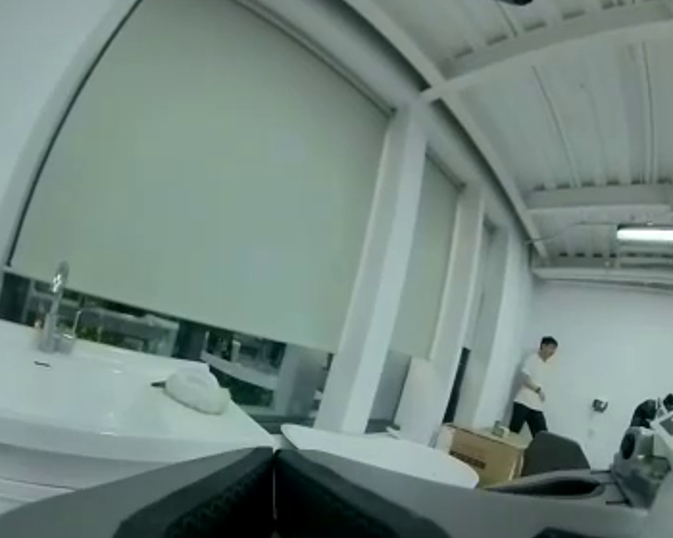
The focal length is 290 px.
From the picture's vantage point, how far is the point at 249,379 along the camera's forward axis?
1773 mm

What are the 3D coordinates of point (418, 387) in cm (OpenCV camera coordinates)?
(68.7, 93.3, 225.7)

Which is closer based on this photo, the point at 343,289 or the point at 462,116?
the point at 343,289

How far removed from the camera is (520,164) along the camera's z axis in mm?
2533

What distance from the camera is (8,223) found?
1.828 feet

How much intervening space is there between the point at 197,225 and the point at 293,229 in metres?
0.457

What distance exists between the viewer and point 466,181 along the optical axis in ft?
8.311

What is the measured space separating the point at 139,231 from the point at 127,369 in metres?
0.507

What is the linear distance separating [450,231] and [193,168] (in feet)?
6.824

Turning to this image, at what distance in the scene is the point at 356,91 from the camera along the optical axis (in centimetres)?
170.1

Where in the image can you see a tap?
[56,308]

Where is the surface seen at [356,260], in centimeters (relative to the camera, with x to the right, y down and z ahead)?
(11.3, -4.9, 165.2)

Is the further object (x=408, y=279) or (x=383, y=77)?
(x=408, y=279)

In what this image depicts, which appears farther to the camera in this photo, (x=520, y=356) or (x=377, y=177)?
(x=520, y=356)

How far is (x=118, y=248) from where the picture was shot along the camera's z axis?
84.3 centimetres

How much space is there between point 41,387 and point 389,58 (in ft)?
7.374

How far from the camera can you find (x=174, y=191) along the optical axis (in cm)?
98.8

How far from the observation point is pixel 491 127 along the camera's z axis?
7.291ft
